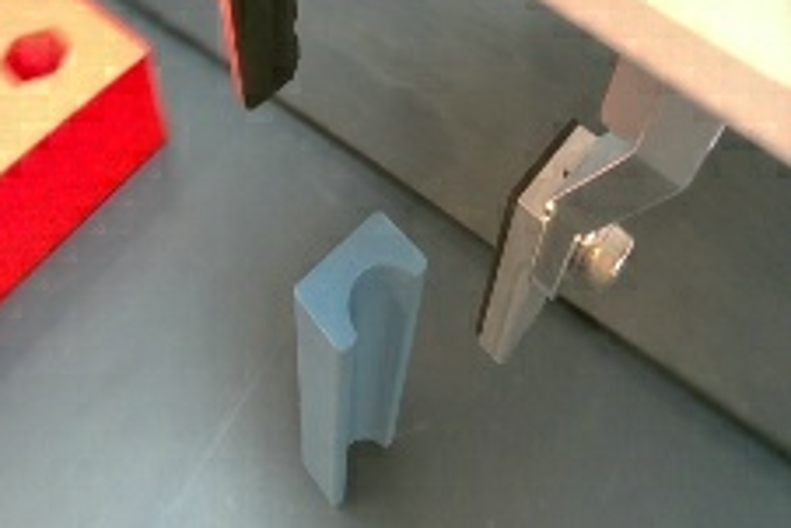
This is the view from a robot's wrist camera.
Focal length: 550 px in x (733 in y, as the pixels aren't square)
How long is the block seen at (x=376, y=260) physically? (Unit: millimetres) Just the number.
103
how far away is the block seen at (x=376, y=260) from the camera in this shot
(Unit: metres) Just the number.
0.174
